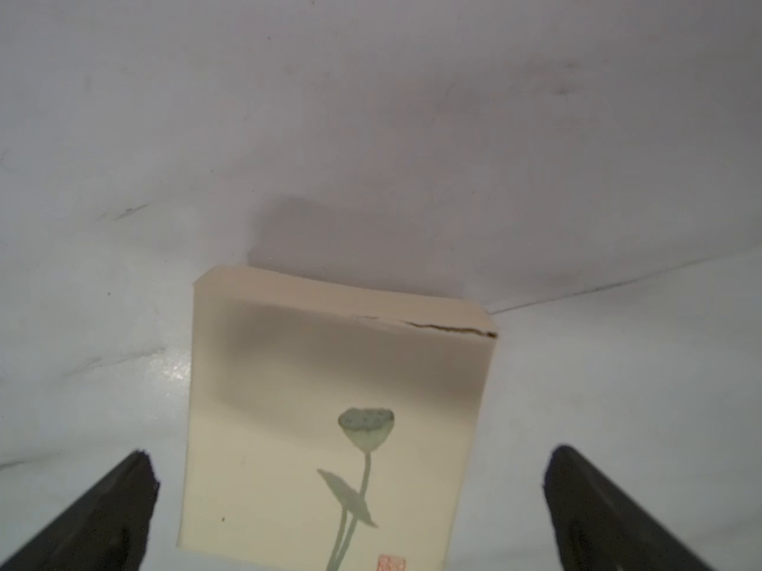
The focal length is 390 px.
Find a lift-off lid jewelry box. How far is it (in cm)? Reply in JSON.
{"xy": [330, 438], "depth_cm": 11.8}
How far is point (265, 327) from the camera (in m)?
0.112
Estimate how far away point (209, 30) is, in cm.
13.8
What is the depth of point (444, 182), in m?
0.143
